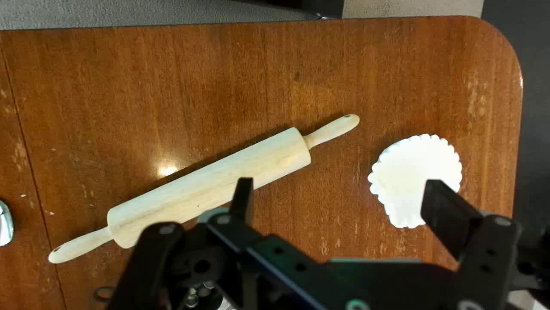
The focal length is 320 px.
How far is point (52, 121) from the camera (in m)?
0.40
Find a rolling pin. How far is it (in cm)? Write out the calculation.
Position in the image: (272, 158)
Edges: (49, 260), (358, 117)
Apparent size = sqrt((358 - 49)^2 + (260 - 117)^2) = 340 px
Real size ≈ 45.0 cm
Depth = focal length * real size / apparent size = 320 * 45.0 / 340 = 42.4 cm
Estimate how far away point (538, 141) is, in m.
0.65
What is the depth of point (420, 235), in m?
0.55
